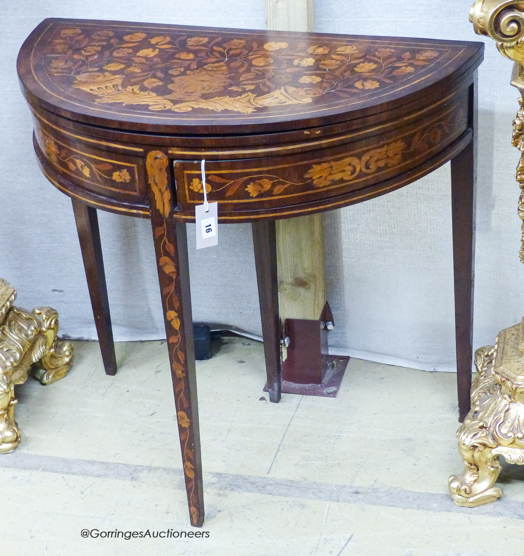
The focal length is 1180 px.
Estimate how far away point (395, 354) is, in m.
2.60
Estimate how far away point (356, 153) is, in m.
1.79
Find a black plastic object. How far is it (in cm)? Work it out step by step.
Position in the image: (202, 341)
Opposite edges: (201, 324), (203, 358)
Apparent size = √((203 - 201)² + (358 - 324)²) = 34 px
Actual size ≈ 7.7 cm
Distance = focal length · actual size / apparent size = 1180 · 7.7 / 34 = 267.2 cm
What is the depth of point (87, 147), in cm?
182.9
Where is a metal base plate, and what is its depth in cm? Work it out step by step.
Position in the image: (325, 385)
Opposite edges: (264, 391), (345, 369)
Apparent size = √((345 - 264)² + (391 - 369)²) = 84 px
Actual size ≈ 17.8 cm
Distance = focal length · actual size / apparent size = 1180 · 17.8 / 84 = 250.0 cm
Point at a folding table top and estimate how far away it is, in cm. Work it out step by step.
Position in the image: (228, 75)
Opposite edges: (21, 75), (479, 62)
Apparent size = √((479 - 21)² + (75 - 62)²) = 458 px
Actual size ≈ 74.9 cm
Distance = focal length · actual size / apparent size = 1180 · 74.9 / 458 = 193.0 cm
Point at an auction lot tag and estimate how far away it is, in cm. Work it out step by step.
Position in the image: (206, 218)
Opposite edges: (203, 160), (207, 246)
Apparent size = √((207 - 203)² + (246 - 160)²) = 86 px
Actual size ≈ 13.0 cm
Distance = focal length · actual size / apparent size = 1180 · 13.0 / 86 = 178.4 cm
